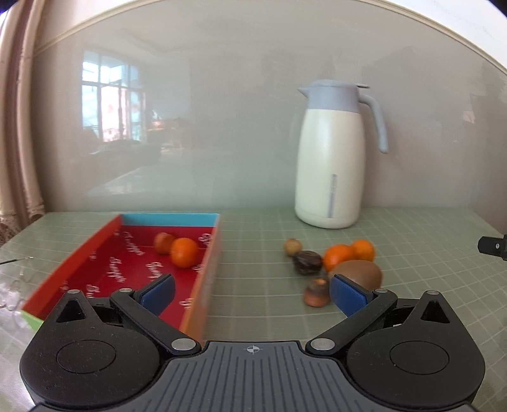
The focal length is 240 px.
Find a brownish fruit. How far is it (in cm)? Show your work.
Pixel: (163, 242)
Endpoints: (158, 253), (167, 233)
Apparent span = √((167 - 158)² + (253 - 233)²) = 22 px
True span ≈ 3.1 cm
Distance from the camera = focal length · true span / apparent span = 240 · 3.1 / 22 = 33.8 cm
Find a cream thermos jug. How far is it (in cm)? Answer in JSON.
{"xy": [331, 164], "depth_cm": 36.8}
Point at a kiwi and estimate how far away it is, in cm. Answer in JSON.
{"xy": [358, 273], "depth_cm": 22.4}
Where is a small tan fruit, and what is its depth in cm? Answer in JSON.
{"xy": [292, 246], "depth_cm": 32.3}
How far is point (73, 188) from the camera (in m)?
0.521
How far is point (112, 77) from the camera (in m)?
0.418
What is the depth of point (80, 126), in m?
0.461
